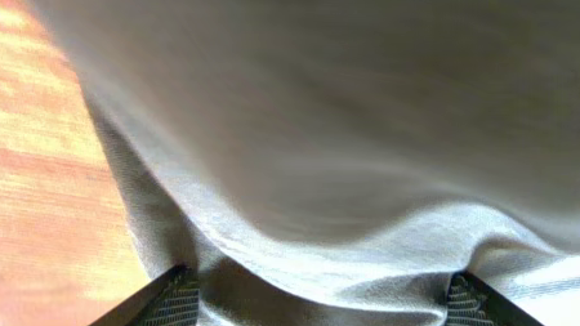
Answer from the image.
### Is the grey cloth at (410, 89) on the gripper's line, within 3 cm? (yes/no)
no

